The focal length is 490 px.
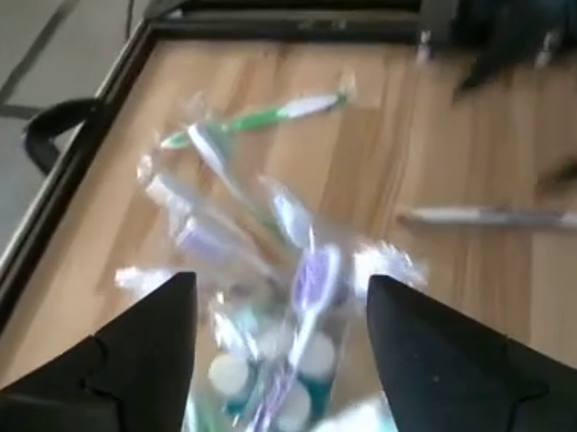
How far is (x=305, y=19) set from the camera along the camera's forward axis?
0.548 meters

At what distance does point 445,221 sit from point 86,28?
220.6cm

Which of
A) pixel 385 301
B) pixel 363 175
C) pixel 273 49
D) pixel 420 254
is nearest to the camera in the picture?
pixel 385 301

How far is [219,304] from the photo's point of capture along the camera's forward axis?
0.388 m

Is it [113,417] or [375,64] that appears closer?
[113,417]

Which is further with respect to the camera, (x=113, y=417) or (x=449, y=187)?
(x=449, y=187)

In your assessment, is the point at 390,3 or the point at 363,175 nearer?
the point at 363,175

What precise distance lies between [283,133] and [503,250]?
0.219m

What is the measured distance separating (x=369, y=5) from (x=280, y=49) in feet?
0.347

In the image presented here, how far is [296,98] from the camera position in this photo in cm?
50.7

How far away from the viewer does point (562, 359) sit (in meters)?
0.345

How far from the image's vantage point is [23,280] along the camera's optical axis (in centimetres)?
42.3

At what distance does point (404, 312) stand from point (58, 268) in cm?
41.5

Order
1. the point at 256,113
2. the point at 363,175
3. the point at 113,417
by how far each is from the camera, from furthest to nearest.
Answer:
the point at 256,113 → the point at 363,175 → the point at 113,417

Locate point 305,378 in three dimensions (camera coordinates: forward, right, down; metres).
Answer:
(0.271, 0.008, 0.089)

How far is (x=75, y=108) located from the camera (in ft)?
1.607

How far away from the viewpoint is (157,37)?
1.914ft

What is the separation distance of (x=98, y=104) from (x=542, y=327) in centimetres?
44.8

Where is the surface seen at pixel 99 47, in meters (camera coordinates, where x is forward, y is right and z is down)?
(2.047, -0.814, -0.725)

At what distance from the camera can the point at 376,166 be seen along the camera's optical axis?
45.0 centimetres

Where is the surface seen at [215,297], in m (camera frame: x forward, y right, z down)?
(0.396, -0.060, 0.066)

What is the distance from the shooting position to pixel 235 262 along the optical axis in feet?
1.359

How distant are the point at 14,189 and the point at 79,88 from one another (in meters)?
0.508
